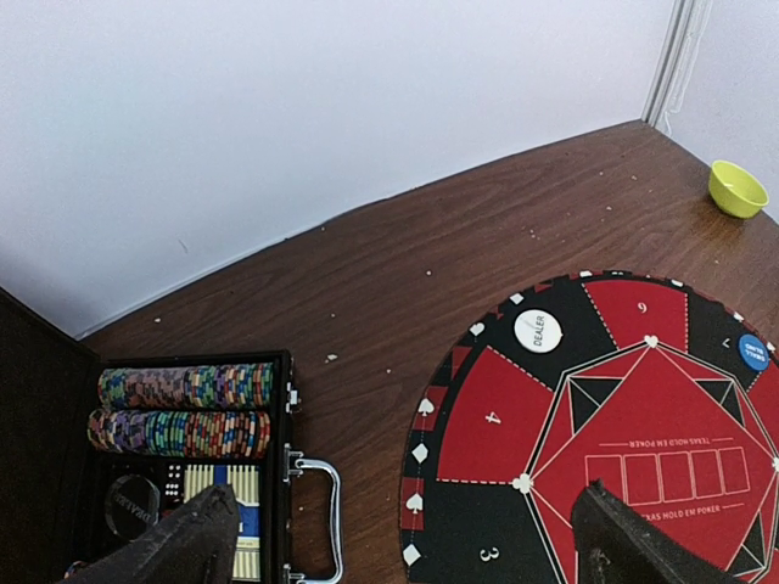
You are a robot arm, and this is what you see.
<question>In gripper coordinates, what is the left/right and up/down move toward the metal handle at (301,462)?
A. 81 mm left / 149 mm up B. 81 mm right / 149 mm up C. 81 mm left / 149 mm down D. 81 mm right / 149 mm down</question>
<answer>C.</answer>
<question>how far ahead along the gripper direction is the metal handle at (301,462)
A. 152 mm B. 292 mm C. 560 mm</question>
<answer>A.</answer>
